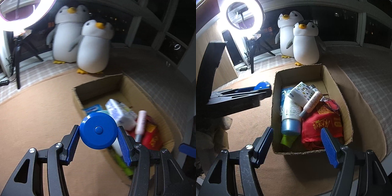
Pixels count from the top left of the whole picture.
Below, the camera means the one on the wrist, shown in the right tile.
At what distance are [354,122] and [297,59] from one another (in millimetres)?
340

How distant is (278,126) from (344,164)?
192 millimetres

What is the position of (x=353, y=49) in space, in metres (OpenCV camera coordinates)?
(0.436, -0.372, 0.516)

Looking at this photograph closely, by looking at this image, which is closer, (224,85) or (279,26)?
(279,26)

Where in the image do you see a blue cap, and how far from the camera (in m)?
[290,127], 0.191 m

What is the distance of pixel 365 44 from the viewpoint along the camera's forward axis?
56.4 centimetres

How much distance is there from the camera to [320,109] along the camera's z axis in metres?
0.207

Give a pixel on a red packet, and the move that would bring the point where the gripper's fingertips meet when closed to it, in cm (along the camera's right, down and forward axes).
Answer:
(323,123), offset (5.6, 0.8, 5.8)

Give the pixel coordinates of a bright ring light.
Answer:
[244,15]

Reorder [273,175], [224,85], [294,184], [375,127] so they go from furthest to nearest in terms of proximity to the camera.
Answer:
[224,85], [375,127], [273,175], [294,184]

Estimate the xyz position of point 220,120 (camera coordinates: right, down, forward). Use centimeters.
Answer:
(-11.2, 3.2, 10.6)

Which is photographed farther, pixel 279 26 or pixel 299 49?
pixel 279 26

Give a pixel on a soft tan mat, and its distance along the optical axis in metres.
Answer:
(246, 125), 0.278 metres

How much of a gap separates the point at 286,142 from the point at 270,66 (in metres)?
0.415

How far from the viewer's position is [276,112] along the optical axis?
23.5 cm

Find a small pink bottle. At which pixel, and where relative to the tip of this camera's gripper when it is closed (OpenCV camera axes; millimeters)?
(312, 104), offset (36, -32, 79)

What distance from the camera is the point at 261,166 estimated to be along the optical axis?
190 millimetres

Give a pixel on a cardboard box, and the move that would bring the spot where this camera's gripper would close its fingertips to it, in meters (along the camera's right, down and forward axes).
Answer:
[346,111], offset (0.116, -0.015, 0.064)

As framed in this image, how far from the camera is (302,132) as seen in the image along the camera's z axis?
0.191 meters

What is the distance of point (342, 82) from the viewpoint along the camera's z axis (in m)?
0.321

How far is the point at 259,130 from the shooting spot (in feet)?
0.853

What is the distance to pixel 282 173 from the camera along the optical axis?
174 mm

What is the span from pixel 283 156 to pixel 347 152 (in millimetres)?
190
